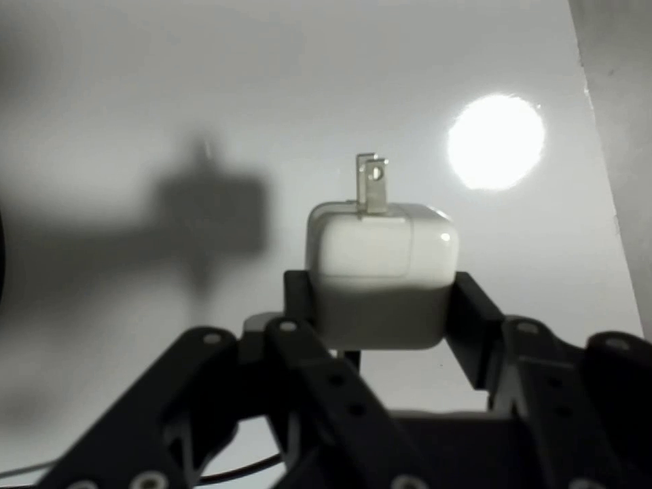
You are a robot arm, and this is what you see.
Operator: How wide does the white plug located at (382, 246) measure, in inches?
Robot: Somewhere near 1.8 in.
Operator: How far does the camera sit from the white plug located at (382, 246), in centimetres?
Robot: Close to 15.0 cm.
